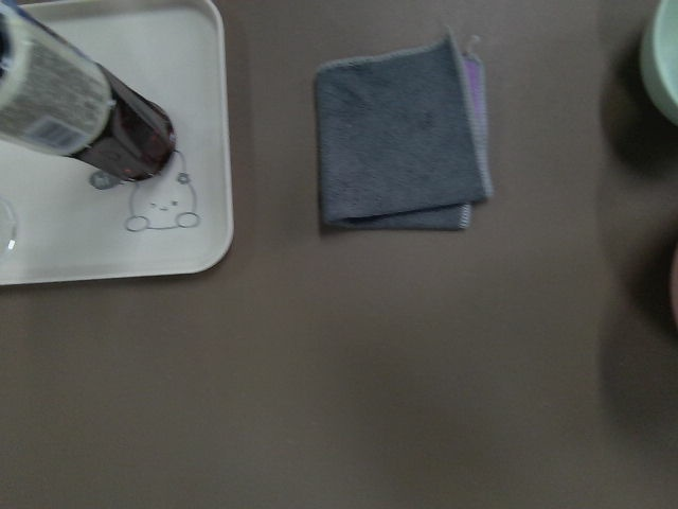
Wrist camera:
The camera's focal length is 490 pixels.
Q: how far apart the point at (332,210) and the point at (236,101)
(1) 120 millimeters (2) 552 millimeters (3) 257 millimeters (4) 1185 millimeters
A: (1)
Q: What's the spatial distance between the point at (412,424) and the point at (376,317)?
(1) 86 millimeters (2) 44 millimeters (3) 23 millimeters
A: (1)
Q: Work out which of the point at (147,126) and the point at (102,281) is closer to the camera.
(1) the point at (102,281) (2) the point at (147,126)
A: (2)
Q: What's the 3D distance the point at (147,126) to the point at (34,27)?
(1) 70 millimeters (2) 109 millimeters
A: (2)
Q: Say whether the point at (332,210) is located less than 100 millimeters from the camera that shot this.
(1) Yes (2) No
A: (2)
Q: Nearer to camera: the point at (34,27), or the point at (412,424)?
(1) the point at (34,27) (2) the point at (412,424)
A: (1)
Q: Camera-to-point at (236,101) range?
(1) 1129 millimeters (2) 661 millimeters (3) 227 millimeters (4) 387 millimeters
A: (4)
